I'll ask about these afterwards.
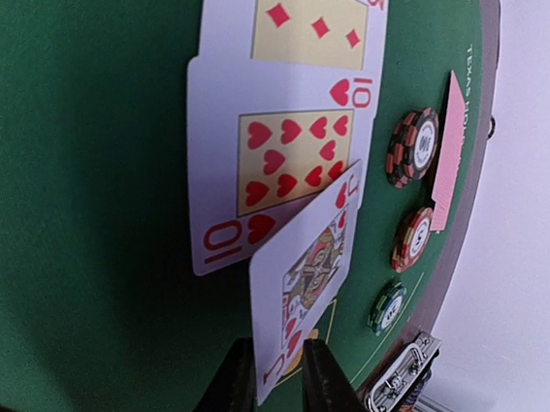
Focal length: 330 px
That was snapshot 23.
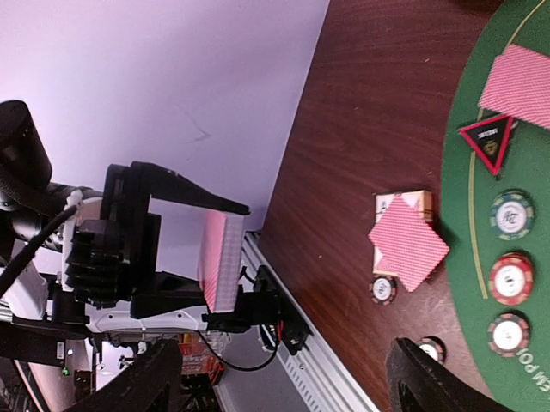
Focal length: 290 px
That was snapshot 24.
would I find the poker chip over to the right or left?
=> right
